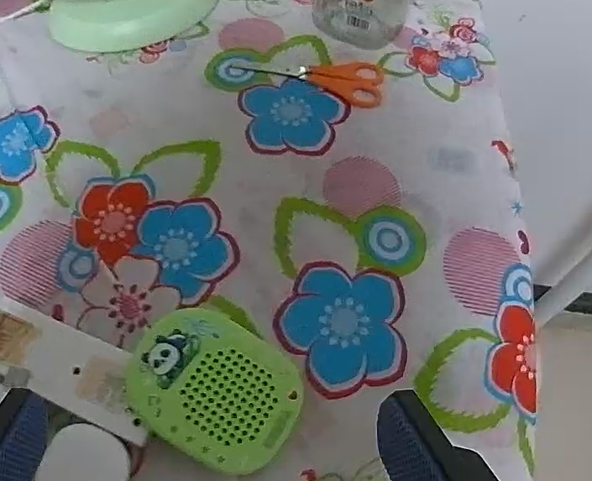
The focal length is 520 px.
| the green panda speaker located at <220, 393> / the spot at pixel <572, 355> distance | 1106mm |
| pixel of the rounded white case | <81, 473> |
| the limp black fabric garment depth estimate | Not in view |
